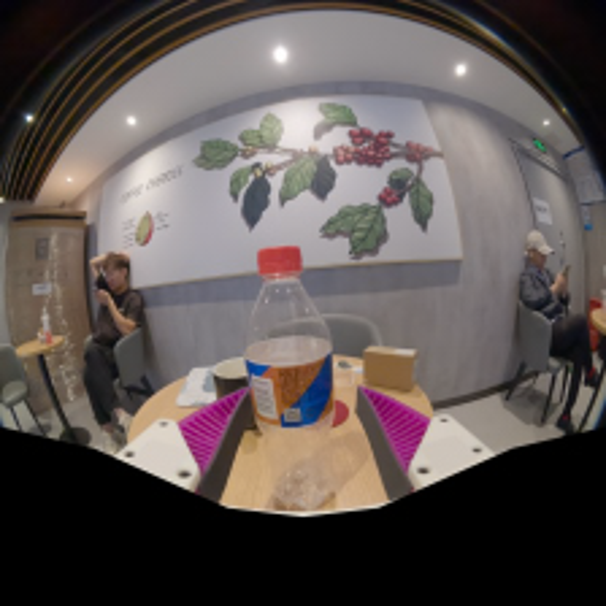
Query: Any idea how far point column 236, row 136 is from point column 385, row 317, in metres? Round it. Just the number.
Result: 1.5
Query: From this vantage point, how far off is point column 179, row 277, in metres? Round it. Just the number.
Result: 1.5
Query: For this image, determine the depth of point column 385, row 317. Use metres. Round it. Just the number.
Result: 1.3
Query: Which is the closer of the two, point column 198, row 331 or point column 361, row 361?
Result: point column 361, row 361
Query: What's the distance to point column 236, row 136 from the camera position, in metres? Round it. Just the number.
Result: 1.3
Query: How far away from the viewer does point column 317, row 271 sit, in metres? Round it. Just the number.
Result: 1.3
